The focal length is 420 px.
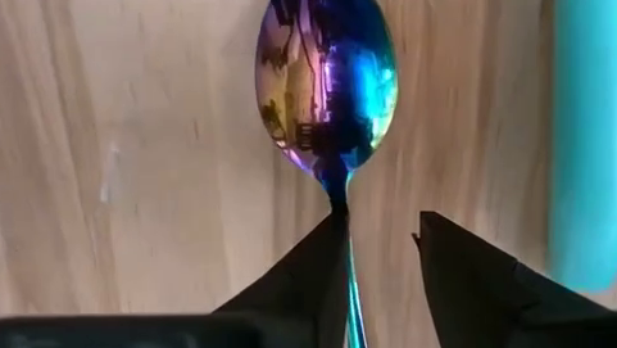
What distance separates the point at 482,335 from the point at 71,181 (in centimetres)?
12.2

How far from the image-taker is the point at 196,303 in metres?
0.141

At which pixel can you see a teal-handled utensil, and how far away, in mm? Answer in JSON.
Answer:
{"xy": [589, 103], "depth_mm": 97}

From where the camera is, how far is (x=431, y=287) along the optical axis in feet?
0.305

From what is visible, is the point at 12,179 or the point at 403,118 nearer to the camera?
the point at 403,118

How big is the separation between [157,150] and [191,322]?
97 mm

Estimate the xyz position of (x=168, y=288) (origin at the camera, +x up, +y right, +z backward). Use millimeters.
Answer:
(-36, -44, -140)

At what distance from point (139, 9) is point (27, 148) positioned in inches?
2.16

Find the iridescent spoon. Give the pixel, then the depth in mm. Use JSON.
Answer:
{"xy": [326, 64], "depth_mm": 98}

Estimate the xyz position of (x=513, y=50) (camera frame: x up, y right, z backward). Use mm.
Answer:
(33, 55, -104)

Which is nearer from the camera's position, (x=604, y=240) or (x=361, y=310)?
(x=604, y=240)

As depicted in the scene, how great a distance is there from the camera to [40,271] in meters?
0.144

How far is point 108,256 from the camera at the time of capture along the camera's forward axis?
0.457 ft

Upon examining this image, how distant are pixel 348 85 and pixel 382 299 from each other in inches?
2.82

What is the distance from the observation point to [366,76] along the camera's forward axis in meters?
0.098

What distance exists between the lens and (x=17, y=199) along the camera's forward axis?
13.7 centimetres

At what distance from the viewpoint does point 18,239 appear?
141mm

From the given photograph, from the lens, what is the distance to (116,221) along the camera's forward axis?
0.135m
